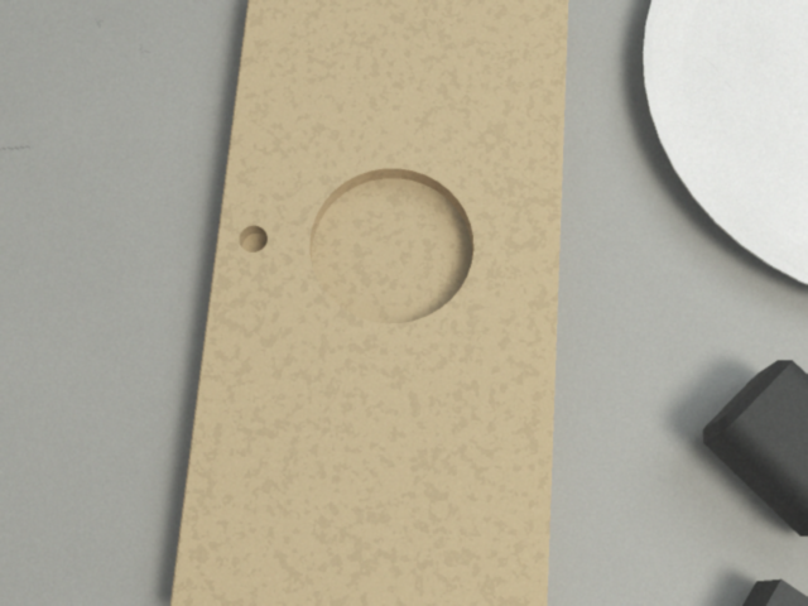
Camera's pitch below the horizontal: 74°
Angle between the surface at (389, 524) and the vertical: 90°
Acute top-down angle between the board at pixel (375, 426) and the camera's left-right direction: 86°
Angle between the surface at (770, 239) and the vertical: 68°
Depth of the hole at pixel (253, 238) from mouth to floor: 0.007 metres
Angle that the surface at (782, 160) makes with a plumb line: 90°
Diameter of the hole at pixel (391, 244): 0.047 metres
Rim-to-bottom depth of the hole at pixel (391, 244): 0.008 metres
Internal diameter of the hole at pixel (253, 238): 0.008 metres
